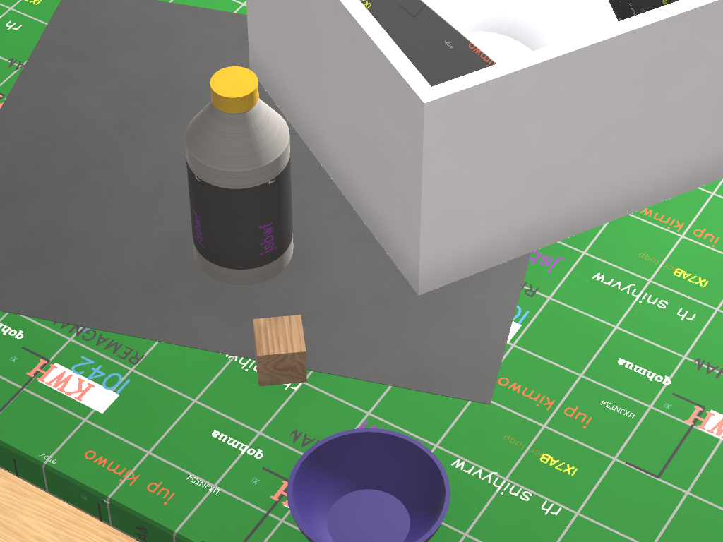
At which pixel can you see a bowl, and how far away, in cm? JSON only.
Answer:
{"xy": [368, 489], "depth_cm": 124.8}

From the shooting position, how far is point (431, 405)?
4.262 ft

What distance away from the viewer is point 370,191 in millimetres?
1380

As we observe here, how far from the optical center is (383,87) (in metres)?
1.29

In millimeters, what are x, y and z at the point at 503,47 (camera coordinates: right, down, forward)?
(103, -162, 1493)

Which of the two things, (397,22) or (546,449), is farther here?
(397,22)

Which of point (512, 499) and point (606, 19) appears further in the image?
point (606, 19)

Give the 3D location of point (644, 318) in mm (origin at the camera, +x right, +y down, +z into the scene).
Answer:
(186, 31, 1351)

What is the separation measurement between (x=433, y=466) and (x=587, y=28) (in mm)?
411

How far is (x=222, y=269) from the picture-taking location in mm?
1363

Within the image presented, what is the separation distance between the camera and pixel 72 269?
54.35 inches

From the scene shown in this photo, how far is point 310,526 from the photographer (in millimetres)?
1216

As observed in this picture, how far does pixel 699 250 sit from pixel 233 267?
316 mm

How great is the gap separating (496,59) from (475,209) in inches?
7.60

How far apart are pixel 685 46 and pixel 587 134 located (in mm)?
84

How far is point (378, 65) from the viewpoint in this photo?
1.29m

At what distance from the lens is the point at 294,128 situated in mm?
1477

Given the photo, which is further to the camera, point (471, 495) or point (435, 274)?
point (435, 274)
